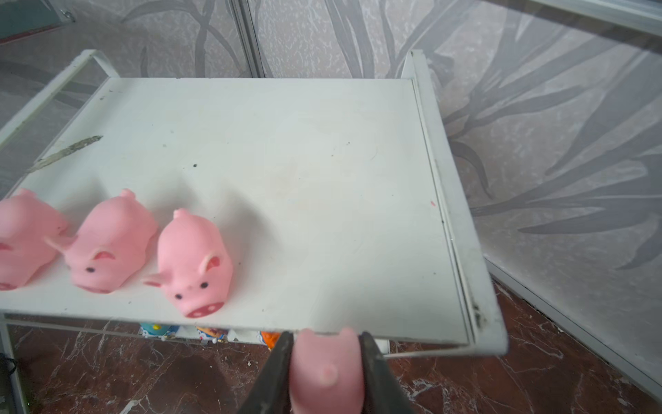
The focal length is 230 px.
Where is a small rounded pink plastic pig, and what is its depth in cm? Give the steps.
Pixel: (194, 276)
Opposite edges: (157, 249), (229, 283)
Size in pixels = √((229 − 157)² + (283 − 249)²) = 80 px
Real size ≈ 3.7 cm
Depth = focal length × real size ÷ size in pixels = 230 × 3.7 ÷ 80 = 10.6 cm
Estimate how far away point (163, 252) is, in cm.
11.0
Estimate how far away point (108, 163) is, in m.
0.172
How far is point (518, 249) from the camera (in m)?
0.427
